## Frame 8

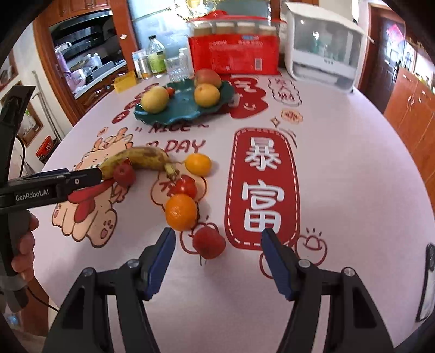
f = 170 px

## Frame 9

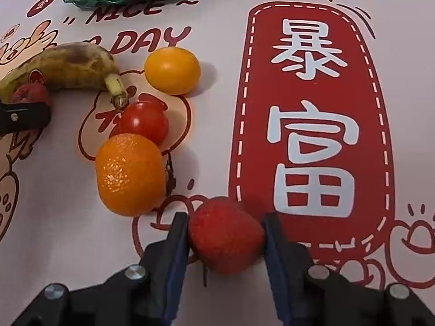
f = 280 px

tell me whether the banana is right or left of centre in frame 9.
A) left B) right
A) left
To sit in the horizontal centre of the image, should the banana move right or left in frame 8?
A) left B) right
B) right
